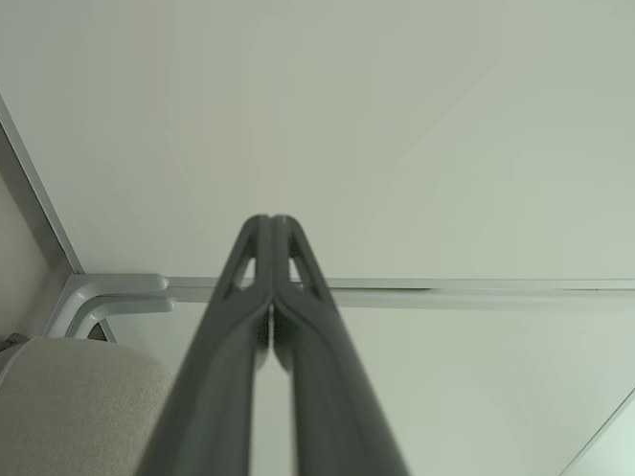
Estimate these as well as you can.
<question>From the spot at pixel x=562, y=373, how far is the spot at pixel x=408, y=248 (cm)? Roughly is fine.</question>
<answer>Around 50 centimetres, point to point.</answer>
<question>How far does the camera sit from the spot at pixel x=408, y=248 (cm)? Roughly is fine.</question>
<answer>Its depth is about 83 centimetres.</answer>
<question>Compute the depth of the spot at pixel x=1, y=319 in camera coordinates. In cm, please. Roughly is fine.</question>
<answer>74 centimetres, roughly.</answer>
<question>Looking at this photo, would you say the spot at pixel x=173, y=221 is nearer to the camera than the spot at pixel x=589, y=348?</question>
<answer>Yes.</answer>
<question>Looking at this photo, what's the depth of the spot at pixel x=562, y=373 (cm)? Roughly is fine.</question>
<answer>Roughly 104 centimetres from the viewpoint.</answer>
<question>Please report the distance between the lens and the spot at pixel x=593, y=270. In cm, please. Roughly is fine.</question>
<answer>It's 88 centimetres away.</answer>
